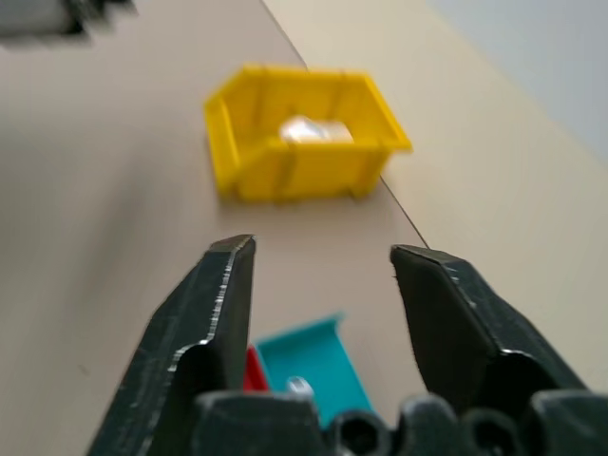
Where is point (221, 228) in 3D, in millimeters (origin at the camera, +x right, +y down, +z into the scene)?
(-65, 2, 318)

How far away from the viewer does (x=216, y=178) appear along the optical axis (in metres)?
0.35

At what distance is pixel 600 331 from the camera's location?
0.36 m

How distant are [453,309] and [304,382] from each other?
0.681ft

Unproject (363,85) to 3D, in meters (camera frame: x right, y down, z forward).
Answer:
(0.065, -0.143, 0.380)

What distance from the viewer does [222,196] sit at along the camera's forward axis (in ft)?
1.11

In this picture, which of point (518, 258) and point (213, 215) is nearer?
point (213, 215)

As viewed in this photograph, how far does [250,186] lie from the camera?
12.76 inches

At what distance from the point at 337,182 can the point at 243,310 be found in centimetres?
29.3

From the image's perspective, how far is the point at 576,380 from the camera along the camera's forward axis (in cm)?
6.1

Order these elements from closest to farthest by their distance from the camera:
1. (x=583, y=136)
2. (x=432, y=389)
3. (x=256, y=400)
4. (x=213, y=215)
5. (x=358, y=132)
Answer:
(x=256, y=400), (x=432, y=389), (x=213, y=215), (x=358, y=132), (x=583, y=136)

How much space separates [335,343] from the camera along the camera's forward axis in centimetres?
27.5

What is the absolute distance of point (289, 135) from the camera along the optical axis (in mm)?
349

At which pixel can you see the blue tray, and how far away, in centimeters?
(319, 362), 26.6 centimeters

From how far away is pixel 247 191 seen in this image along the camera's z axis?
1.083 ft

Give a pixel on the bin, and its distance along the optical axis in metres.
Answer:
(304, 142), 0.297 metres

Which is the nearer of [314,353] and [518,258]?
[314,353]

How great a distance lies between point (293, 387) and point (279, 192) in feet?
0.55

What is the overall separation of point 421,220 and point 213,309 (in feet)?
1.16
